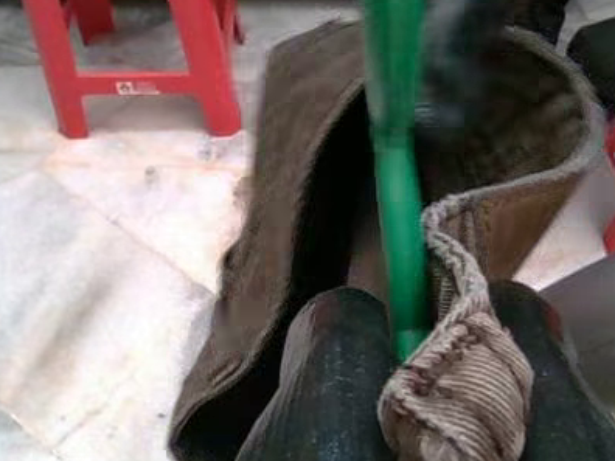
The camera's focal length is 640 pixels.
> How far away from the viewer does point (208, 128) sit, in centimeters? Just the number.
124.6
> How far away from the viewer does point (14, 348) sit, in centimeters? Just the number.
95.5
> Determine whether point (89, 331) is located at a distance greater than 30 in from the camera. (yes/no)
yes
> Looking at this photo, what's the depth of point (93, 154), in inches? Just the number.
47.6
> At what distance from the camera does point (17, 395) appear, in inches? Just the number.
35.7
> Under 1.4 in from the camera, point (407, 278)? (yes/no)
no
